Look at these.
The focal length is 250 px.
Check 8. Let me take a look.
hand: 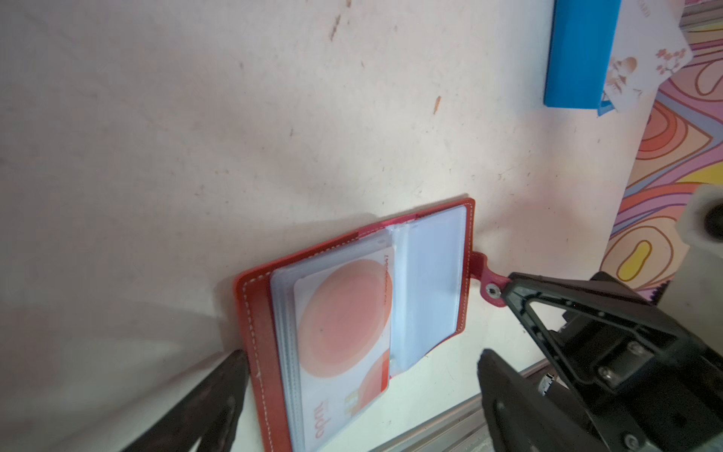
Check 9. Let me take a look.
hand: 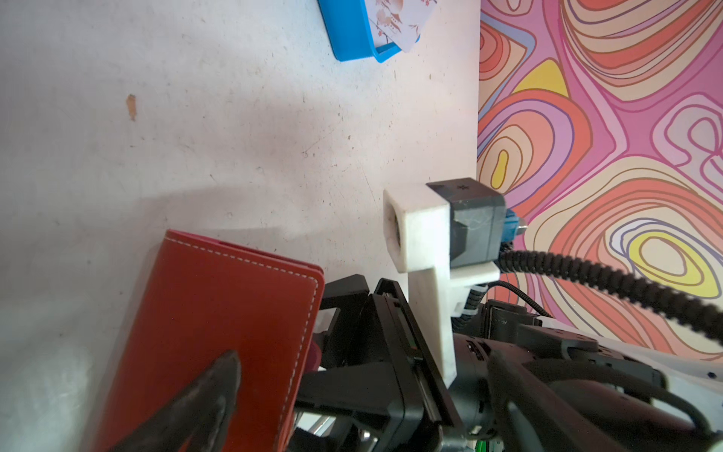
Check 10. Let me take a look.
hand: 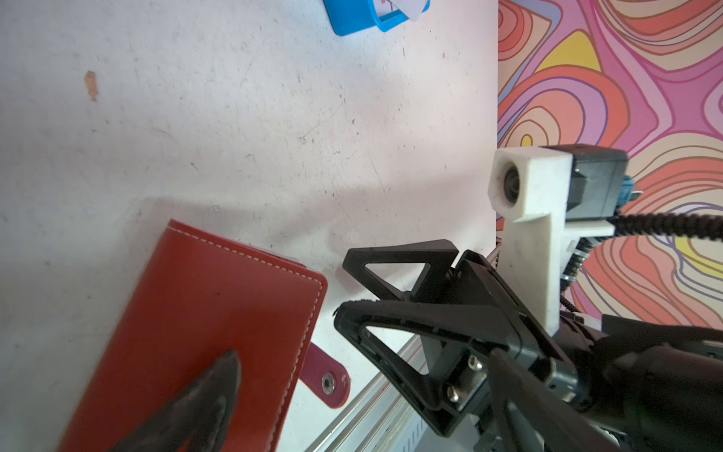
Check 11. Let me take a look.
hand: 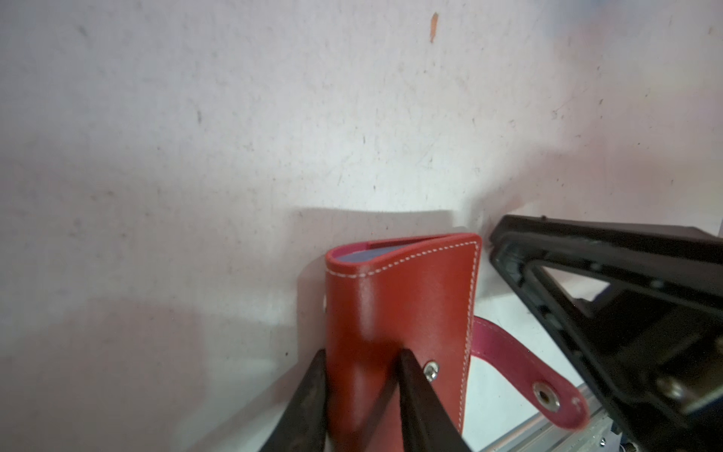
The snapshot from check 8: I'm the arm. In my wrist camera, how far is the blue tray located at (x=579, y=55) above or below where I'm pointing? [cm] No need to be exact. up 11
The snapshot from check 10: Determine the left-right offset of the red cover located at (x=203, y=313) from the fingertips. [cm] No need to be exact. left 6
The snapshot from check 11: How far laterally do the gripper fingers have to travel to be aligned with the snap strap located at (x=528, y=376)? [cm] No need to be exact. right 7
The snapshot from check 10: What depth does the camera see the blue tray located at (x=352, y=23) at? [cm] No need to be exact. 17
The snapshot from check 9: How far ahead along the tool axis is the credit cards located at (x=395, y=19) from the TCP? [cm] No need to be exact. 18
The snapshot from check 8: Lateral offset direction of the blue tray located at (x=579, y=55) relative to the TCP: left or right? right
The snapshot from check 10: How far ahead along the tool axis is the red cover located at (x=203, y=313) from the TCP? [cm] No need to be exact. 1
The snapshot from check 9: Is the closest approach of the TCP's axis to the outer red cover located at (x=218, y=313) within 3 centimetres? No
